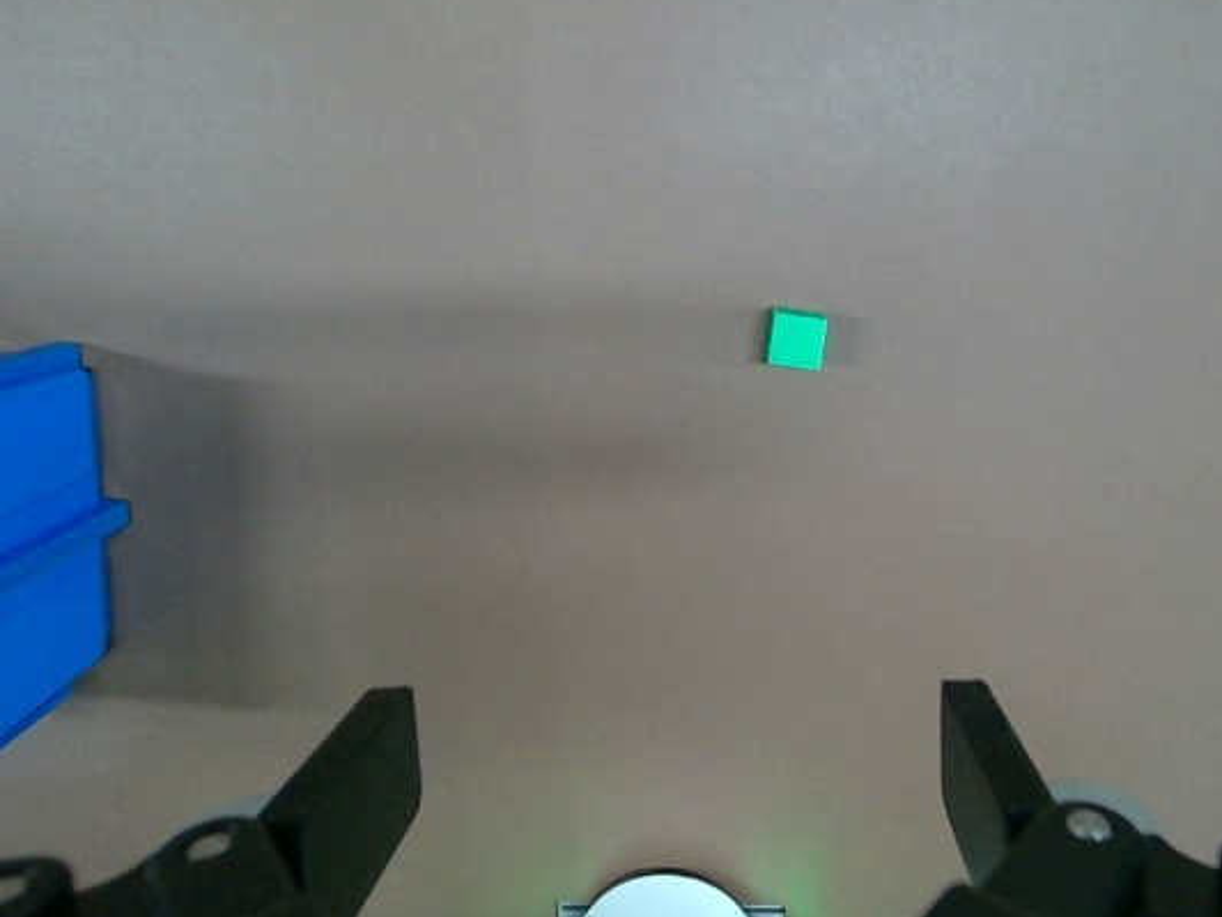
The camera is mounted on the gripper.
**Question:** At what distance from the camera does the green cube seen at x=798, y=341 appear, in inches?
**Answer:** About 23.0 inches

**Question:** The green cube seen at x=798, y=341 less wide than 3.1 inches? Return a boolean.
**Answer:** True

